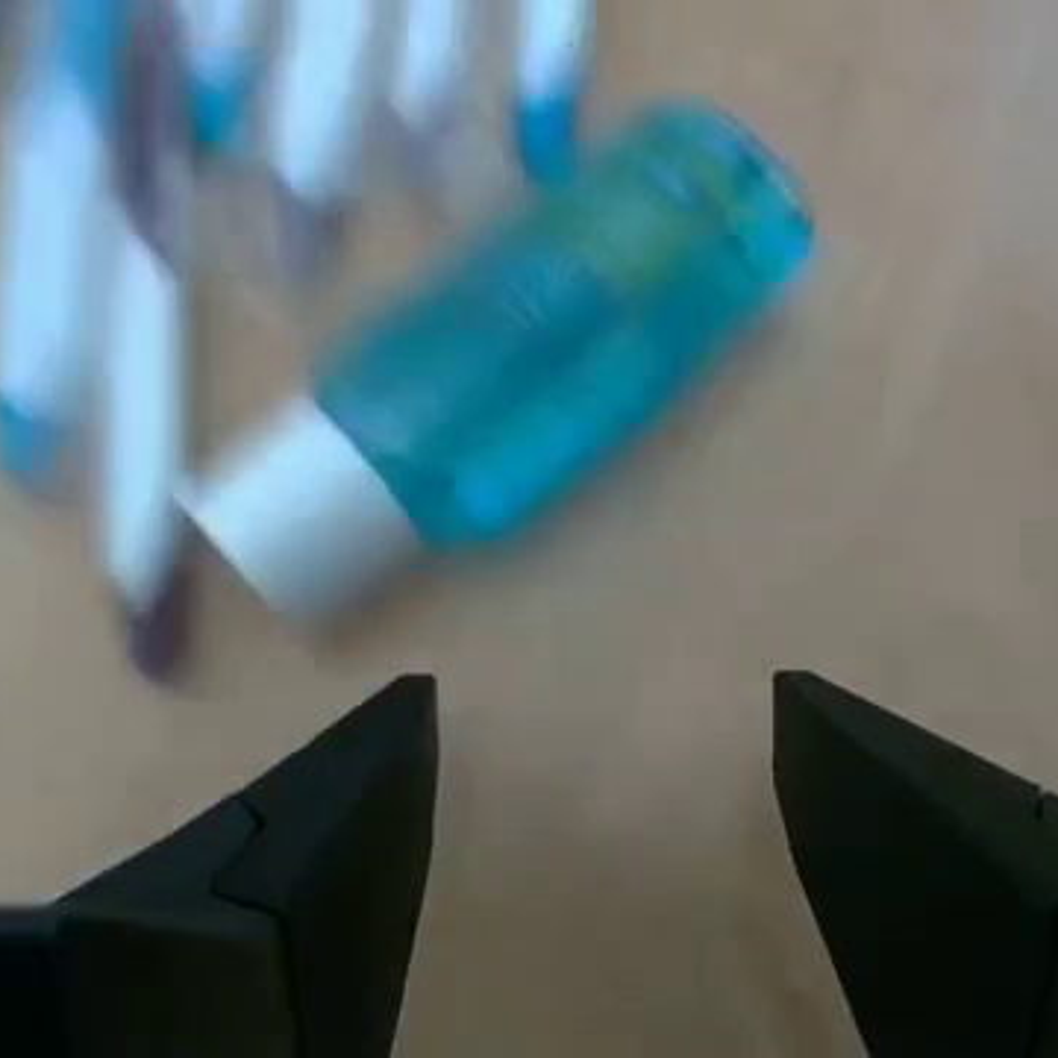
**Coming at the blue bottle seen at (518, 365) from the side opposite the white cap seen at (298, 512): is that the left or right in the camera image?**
right

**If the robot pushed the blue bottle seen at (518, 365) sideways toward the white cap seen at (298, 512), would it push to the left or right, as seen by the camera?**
left

